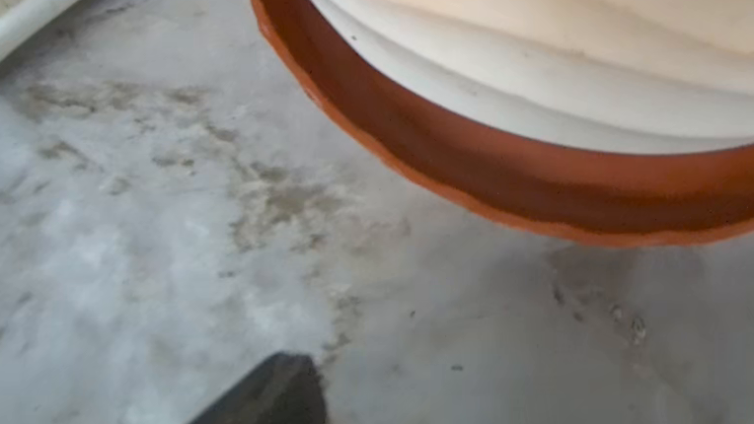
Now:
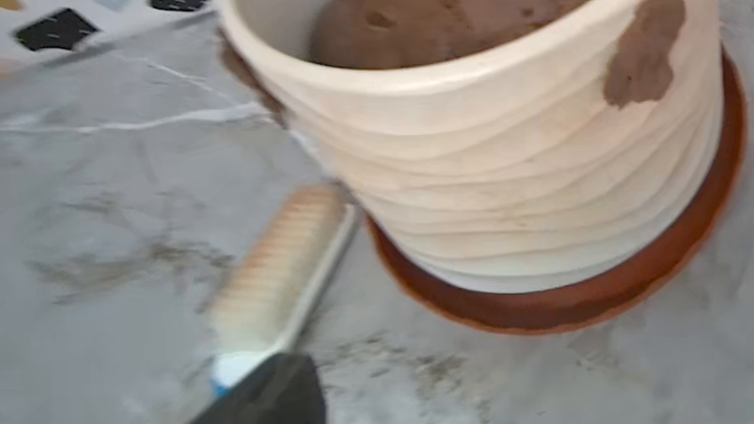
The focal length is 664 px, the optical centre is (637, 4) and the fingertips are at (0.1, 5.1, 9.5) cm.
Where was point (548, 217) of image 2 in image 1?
out of view
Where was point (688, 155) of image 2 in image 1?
out of view
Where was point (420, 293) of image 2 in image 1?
[292, 50]
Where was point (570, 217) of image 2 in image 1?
[695, 6]
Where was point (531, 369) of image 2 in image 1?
[465, 272]
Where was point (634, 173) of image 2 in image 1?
out of view
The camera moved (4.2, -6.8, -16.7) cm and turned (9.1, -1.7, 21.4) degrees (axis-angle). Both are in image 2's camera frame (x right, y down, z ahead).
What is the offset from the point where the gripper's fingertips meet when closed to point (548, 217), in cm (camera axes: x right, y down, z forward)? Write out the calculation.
Same point in image 1: out of view, so can't triangulate
Depth by eye ≈ 26.4 cm
Right of the camera ≈ -3.5 cm
Down from the camera ≈ 7.9 cm
From the fingertips = (right, down, depth) − fingertips = (-3.5, 7.9, 26.4) − (0.1, 5.1, 9.5) = (-3.6, 2.8, 16.9) cm
Would closing now pinch that exact spot? no
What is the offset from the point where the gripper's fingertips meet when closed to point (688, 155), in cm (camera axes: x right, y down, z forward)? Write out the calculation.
Same point in image 1: out of view, so can't triangulate
Depth by eye ≈ 30.2 cm
Right of the camera ≈ 2.3 cm
Down from the camera ≈ 6.4 cm
From the fingertips = (right, down, depth) − fingertips = (2.3, 6.4, 30.2) − (0.1, 5.1, 9.5) = (2.2, 1.3, 20.7) cm
Would closing now pinch that exact spot? no
